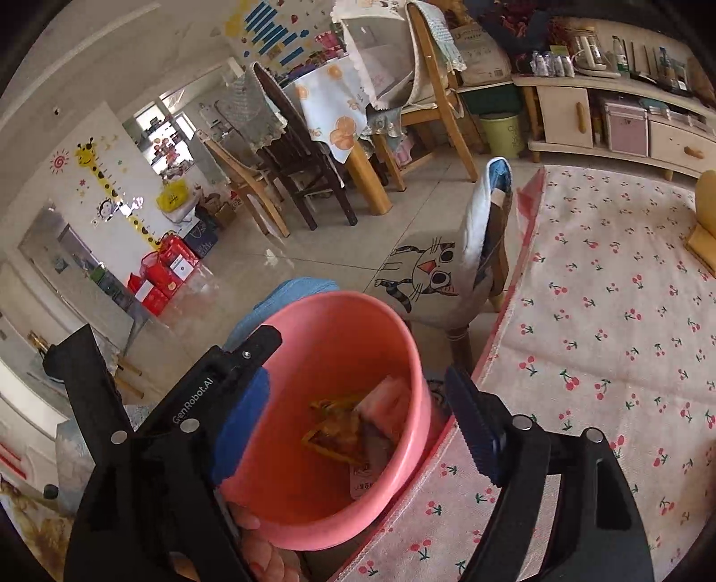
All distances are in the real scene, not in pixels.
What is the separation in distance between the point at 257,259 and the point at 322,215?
1.725 ft

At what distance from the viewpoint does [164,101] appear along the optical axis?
2478 mm

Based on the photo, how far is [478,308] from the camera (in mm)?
448

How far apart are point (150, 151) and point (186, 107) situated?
1.929m

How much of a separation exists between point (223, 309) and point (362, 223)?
3.268ft

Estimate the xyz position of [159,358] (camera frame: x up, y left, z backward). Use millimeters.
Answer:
(-471, 1530, -1661)

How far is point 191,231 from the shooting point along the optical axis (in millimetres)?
2432

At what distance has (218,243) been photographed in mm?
2596

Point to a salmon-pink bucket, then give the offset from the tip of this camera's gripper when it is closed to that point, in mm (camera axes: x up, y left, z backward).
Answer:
(340, 340), offset (-10, 21, -158)

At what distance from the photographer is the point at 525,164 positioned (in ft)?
3.522

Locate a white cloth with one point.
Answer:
[627, 323]

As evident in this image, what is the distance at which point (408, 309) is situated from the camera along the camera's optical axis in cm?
52.0

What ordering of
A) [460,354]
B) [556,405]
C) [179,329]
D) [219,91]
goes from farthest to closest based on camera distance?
1. [219,91]
2. [179,329]
3. [460,354]
4. [556,405]

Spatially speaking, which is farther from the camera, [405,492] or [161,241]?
[161,241]

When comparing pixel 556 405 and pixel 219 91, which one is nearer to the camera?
pixel 556 405

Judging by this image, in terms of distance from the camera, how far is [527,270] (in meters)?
0.226

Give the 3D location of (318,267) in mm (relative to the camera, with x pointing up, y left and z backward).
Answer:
(136, 197, -1294)

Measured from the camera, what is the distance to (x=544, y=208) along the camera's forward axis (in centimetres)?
26.4

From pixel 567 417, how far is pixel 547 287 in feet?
0.386

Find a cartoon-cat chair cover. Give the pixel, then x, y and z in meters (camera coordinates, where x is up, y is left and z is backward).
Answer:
(430,273), at (0.047, -0.143, -0.551)
